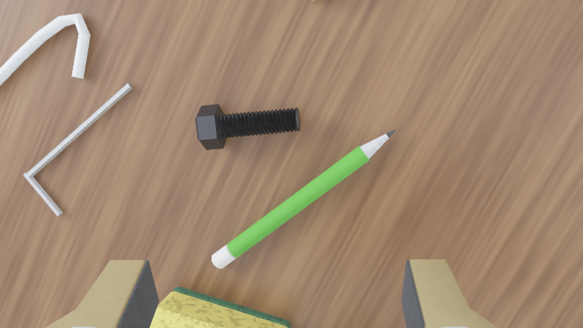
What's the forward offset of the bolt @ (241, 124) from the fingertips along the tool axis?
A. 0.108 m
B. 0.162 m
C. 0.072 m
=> A.
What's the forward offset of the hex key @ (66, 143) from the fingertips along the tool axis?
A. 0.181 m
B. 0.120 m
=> B.
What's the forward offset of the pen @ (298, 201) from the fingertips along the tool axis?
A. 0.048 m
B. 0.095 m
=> B.
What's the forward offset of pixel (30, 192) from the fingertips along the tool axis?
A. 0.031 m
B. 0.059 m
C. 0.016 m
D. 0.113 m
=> D.
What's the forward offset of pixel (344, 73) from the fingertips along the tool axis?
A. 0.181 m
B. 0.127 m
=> B.
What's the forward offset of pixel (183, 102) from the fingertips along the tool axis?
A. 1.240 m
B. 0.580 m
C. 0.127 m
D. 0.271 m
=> C.
